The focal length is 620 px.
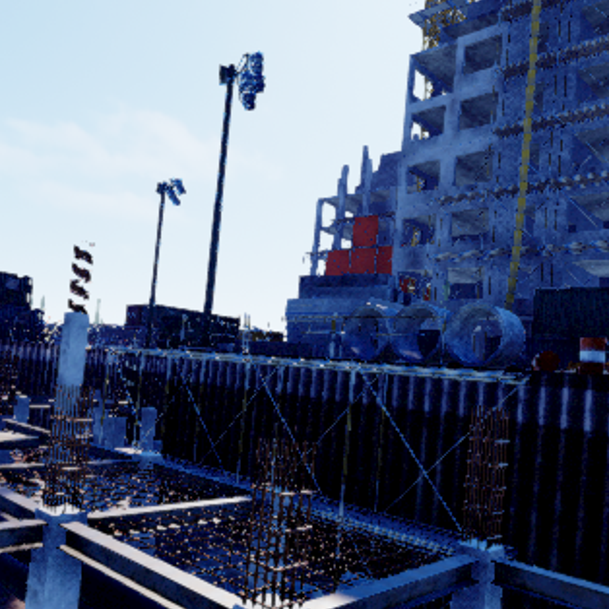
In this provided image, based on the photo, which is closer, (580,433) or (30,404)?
(580,433)

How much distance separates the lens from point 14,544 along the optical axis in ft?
31.1

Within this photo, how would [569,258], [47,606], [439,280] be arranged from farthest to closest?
1. [439,280]
2. [569,258]
3. [47,606]

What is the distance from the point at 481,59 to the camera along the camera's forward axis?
48.2 m

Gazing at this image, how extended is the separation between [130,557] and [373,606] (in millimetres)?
3398

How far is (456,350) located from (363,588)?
9.63m

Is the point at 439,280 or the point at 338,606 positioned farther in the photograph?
the point at 439,280

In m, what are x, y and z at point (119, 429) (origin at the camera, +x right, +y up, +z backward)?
(-8.26, -5.67, -27.21)

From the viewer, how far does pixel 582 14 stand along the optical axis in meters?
41.6

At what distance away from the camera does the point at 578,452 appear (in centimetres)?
1353

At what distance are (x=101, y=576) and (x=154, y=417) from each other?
21.7 m

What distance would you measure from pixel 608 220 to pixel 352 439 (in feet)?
114

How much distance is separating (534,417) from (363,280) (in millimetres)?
10326

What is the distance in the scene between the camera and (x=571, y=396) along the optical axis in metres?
13.8

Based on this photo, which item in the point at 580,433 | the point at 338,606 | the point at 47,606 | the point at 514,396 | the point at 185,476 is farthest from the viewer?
the point at 185,476

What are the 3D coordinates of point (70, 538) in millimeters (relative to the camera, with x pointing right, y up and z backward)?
(-3774, -3803, -9726)

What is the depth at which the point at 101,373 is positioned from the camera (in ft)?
172

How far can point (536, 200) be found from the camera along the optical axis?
40.1m

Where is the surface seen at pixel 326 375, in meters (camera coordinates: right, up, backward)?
(0.66, -2.20, -18.56)

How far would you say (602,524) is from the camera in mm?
12896

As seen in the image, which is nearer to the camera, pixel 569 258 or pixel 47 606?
pixel 47 606

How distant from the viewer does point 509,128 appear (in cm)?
4092

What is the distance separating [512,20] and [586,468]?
126 ft
